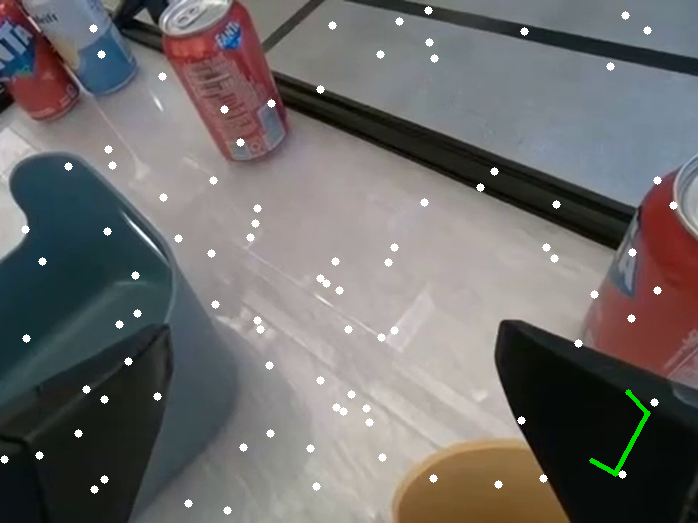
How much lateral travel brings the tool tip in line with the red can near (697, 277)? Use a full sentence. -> In the left-right direction, the red can near (697, 277) is displaced from the claw by 12.7 centimeters right.
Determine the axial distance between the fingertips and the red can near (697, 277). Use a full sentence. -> To be level with the red can near (697, 277), the gripper must still advance 5.7 centimeters.
